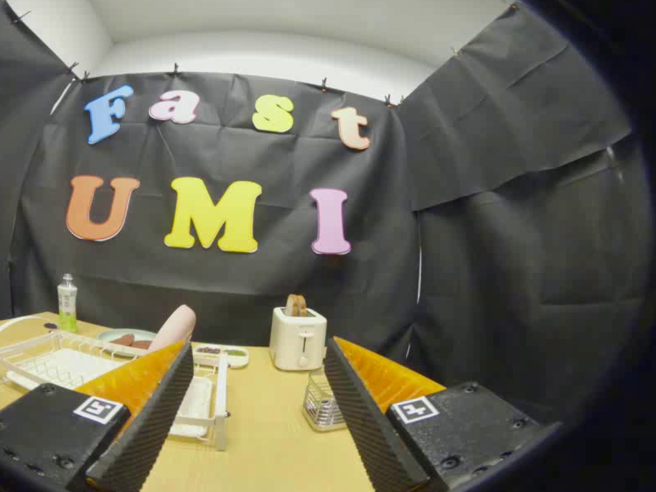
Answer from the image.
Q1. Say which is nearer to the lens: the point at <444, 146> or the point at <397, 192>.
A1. The point at <444, 146>.

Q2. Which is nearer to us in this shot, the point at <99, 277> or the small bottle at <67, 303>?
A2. The small bottle at <67, 303>.

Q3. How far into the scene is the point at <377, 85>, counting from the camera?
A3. Approx. 130.4 centimeters.

